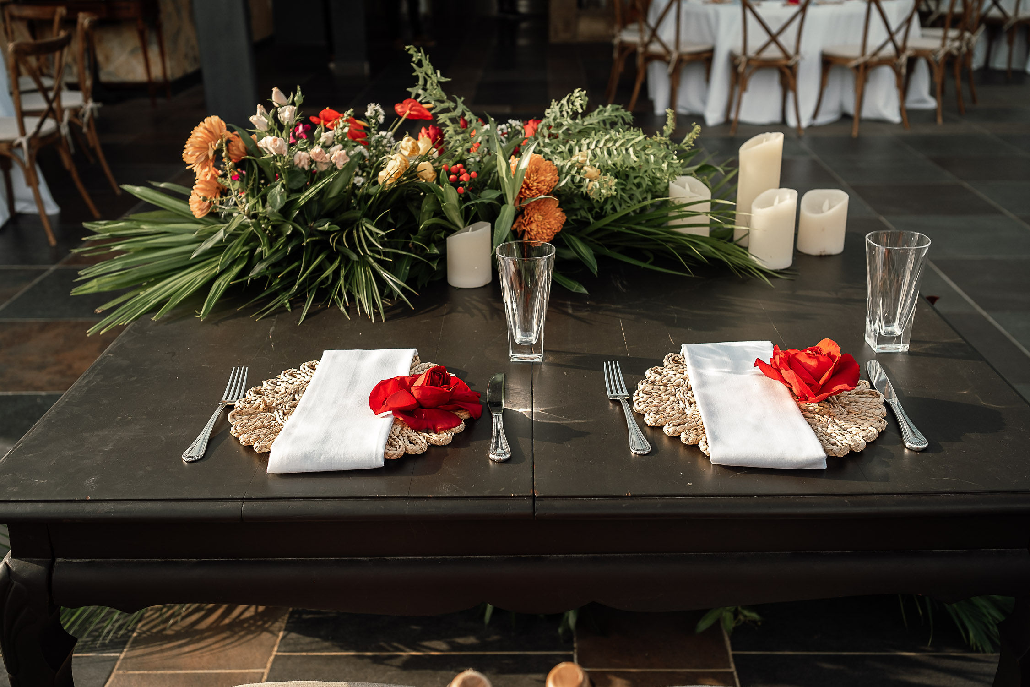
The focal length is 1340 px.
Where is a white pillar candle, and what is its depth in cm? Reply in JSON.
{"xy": [756, 175], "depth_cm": 195.8}
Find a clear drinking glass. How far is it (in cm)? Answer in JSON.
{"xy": [892, 287], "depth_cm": 157.2}
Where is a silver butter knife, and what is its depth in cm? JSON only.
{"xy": [497, 418], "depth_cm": 143.8}
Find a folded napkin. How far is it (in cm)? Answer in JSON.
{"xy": [339, 414], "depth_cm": 144.6}
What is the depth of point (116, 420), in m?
1.479
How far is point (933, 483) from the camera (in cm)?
133.6
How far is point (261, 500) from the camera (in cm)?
133.8
